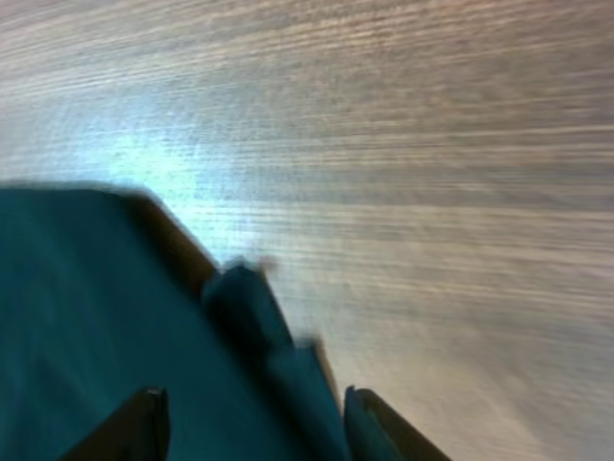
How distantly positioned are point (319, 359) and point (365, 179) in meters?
0.069

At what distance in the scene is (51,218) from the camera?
0.686ft

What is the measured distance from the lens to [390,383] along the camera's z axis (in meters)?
0.166

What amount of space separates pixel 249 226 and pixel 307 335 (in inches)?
1.88

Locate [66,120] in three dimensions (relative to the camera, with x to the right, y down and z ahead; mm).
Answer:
(-119, -54, 216)

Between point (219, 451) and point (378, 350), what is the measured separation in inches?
3.07

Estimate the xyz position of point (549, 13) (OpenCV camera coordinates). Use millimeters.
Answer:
(73, -66, 150)

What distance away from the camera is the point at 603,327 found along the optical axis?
5.74 inches

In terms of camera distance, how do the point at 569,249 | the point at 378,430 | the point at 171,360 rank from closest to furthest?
1. the point at 378,430
2. the point at 569,249
3. the point at 171,360

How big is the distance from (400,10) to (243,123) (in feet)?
0.226

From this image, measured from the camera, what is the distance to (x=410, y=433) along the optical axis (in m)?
0.072

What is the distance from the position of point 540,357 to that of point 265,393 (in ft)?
0.317

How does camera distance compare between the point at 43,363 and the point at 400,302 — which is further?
the point at 43,363

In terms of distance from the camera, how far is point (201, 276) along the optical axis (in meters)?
0.191

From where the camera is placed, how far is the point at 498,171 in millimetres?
155

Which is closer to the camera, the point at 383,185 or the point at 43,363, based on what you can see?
the point at 383,185

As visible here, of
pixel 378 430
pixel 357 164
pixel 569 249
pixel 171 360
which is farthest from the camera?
pixel 171 360

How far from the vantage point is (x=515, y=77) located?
6.01 inches

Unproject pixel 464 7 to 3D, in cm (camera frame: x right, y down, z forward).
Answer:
(5.1, -7.3, 15.7)

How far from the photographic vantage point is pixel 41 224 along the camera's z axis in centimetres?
21.1

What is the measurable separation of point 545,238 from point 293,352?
94mm

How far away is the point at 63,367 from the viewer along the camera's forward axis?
210 mm

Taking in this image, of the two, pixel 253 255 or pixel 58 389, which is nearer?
pixel 253 255
